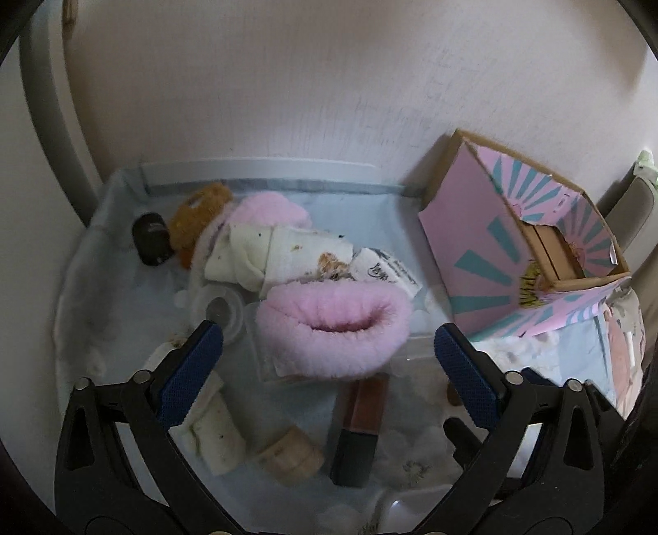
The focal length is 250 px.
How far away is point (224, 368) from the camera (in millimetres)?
152

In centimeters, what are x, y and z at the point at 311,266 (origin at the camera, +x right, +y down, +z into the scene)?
(-1.0, 0.4, 13.4)

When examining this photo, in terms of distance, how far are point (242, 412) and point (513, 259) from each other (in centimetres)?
19.9

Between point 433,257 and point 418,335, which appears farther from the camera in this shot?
point 433,257

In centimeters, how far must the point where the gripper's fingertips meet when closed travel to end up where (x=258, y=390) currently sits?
7.4

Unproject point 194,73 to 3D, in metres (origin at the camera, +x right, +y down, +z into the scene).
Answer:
(-0.102, -0.140, 0.130)

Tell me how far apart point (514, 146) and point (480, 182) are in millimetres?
119

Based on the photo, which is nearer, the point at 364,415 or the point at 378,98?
the point at 364,415

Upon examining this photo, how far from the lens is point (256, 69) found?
14.0 centimetres

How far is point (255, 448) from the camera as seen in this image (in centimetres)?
12.4

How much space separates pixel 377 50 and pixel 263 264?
16.9 cm

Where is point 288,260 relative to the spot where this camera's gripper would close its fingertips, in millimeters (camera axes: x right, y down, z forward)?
(-22, -34, 2)

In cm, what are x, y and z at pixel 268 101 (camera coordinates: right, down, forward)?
(-4.8, -12.2, 16.4)

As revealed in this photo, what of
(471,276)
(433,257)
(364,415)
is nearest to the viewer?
(364,415)

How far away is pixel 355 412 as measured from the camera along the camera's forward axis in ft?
0.41

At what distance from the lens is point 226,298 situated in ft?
0.53

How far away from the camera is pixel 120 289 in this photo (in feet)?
0.53

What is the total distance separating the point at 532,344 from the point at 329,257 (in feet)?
0.75

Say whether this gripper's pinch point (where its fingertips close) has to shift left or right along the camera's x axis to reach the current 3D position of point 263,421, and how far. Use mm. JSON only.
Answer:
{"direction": "left", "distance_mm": 44}

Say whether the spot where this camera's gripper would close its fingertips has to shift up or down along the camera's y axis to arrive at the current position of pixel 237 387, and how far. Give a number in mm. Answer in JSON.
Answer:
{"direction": "down", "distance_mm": 52}

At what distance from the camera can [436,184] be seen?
8.80 inches

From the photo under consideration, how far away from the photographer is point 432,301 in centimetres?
19.5

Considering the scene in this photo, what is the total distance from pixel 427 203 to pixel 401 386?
0.17m

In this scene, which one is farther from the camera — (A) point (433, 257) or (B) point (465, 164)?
(A) point (433, 257)

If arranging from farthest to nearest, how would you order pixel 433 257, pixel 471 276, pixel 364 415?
pixel 433 257 → pixel 471 276 → pixel 364 415

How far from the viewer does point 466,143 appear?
0.17 meters

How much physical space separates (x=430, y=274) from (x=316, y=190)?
133mm
